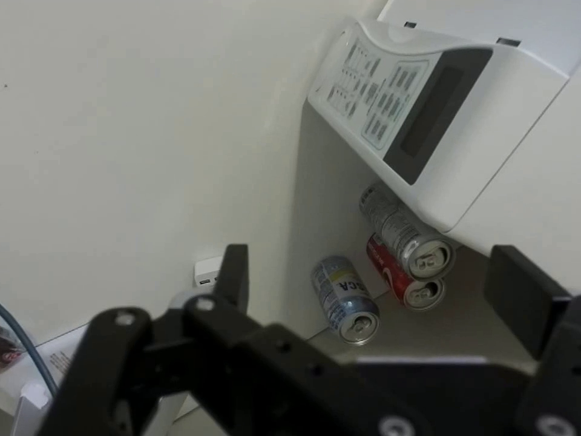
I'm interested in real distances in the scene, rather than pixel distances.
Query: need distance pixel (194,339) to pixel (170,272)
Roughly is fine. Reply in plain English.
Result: I'd say 20 in.
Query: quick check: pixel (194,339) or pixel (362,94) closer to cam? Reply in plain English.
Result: Should be pixel (194,339).
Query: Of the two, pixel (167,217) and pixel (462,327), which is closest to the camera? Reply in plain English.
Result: Pixel (167,217) is closest.
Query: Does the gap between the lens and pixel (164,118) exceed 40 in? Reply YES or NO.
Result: NO
